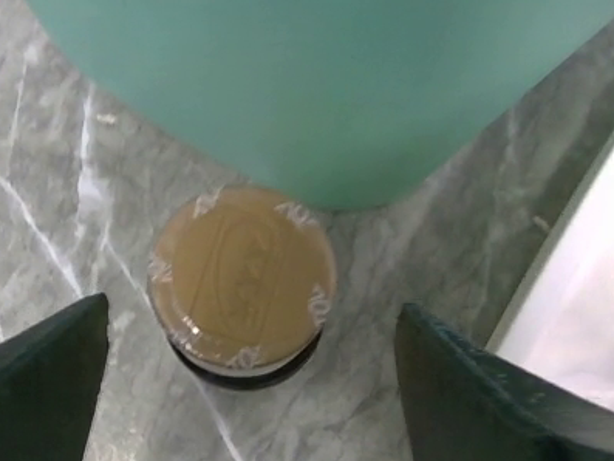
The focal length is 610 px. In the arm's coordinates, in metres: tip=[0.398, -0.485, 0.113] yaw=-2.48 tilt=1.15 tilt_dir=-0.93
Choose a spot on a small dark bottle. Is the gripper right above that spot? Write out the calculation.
Small dark bottle: pixel (242, 277)
Where the gripper would land: (250, 314)
Gap right in the picture: about -0.002 m
Gap up in the picture: about -0.005 m (measured in the arm's xy plane; from this camera angle, the point appears above the landing spot)
Picture right, in the arm's axes = (cos(yaw), sin(yaw)) = (cos(-2.48), sin(-2.48)) = (-0.789, -0.614)
Picture up, in the arm's axes = (-sin(yaw), cos(yaw)) = (0.614, -0.789)
Move = gap right * picture right + gap up * picture up = -0.002 * (-0.789, -0.614) + (-0.005) * (0.614, -0.789) = (-0.001, 0.005) m
Target = tip + move = (0.398, -0.485) + (-0.001, 0.005) = (0.397, -0.480) m
Distance to move = sqrt((-0.001)^2 + 0.005^2) = 0.005 m
Lined up (within 0.02 m)? 0.005 < 0.02, so yes
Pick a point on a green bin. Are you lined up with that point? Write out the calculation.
Green bin: pixel (325, 22)
Where the gripper would land: (250, 314)
Gap right in the picture: about 0.010 m
Gap up in the picture: about 0.043 m
Picture right, in the arm's axes = (cos(yaw), sin(yaw)) = (cos(-2.48), sin(-2.48)) = (-0.789, -0.614)
Picture up, in the arm's axes = (-sin(yaw), cos(yaw)) = (0.614, -0.789)
Move = gap right * picture right + gap up * picture up = 0.010 * (-0.789, -0.614) + 0.043 * (0.614, -0.789) = (0.019, -0.040) m
Target = tip + move = (0.398, -0.485) + (0.019, -0.040) = (0.417, -0.525) m
Distance to move = sqrt(0.019^2 + (-0.040)^2) = 0.044 m
Lined up (within 0.02 m)? 0.044 >= 0.02, so no
